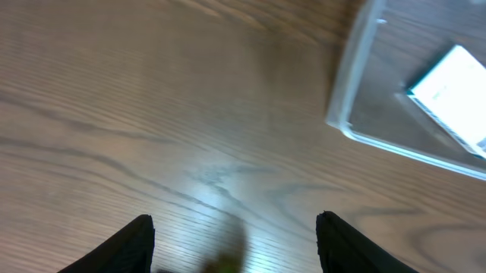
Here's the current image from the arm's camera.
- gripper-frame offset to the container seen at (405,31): Right: 0.214 m, then up: 0.056 m, then forward: 0.283 m.
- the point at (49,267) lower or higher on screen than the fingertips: Lower.
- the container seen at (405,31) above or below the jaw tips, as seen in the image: Above.
